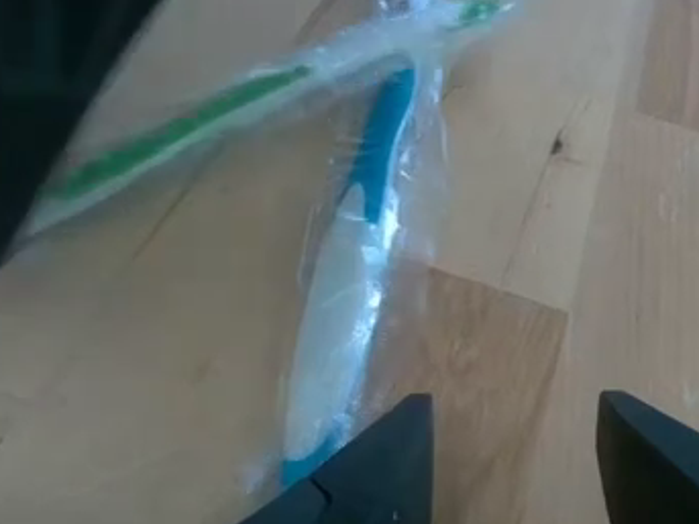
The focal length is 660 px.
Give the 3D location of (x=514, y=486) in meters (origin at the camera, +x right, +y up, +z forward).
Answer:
(0.030, -0.041, 0.116)

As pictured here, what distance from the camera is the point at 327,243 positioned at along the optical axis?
0.471ft

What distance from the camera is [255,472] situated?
11.9 centimetres

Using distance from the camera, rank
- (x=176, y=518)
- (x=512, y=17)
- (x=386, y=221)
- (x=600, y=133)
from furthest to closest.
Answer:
(x=512, y=17) → (x=600, y=133) → (x=386, y=221) → (x=176, y=518)

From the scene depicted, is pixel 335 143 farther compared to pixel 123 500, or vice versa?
pixel 335 143

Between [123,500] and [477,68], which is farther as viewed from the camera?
[477,68]

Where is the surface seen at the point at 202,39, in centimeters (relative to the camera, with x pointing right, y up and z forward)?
(-3.8, 5.9, 18.7)

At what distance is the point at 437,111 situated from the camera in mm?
173

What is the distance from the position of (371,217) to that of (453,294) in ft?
0.079

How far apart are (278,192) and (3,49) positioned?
58 millimetres

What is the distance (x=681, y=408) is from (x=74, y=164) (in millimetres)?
142

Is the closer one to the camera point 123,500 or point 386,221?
point 123,500

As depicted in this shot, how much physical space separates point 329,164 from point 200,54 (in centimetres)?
5.0

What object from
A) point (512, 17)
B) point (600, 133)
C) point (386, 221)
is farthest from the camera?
point (512, 17)

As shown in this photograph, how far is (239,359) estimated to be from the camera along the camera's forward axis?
131mm

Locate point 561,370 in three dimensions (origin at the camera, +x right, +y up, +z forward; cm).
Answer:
(4.4, -2.2, 13.0)

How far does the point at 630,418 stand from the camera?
0.285ft

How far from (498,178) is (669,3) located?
0.108m

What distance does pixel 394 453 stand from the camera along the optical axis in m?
0.080

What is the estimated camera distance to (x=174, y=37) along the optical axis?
0.186 metres

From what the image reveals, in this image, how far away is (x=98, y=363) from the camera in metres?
0.131

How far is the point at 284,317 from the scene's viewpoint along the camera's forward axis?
0.137m
